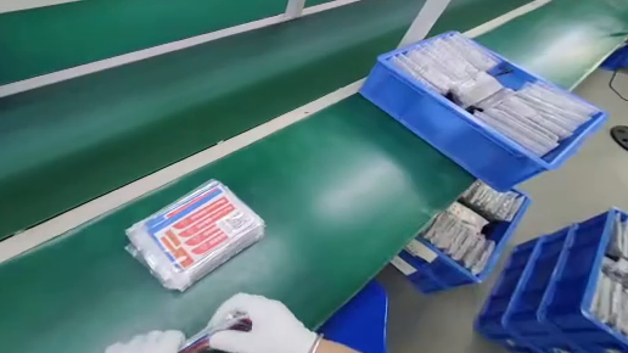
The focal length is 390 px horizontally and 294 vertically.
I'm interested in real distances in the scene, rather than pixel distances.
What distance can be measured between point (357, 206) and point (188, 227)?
35.0cm

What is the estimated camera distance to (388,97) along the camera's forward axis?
0.95m

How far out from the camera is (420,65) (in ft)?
2.92

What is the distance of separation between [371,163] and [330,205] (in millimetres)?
161

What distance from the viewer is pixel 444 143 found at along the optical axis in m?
0.93

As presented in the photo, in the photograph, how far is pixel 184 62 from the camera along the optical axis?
97.3cm

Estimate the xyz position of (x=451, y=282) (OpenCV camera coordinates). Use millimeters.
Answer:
(421, 407, 1425)

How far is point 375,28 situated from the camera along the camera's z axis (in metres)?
1.40

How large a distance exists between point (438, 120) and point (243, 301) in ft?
2.08

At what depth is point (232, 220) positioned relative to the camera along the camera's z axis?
663 millimetres

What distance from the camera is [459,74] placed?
923 millimetres

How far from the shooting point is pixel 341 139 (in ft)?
3.07

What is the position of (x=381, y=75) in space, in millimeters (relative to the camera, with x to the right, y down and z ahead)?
(168, -323, 919)

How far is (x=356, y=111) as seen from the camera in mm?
1005

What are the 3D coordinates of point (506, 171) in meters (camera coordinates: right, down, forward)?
(0.399, -0.021, 0.870)
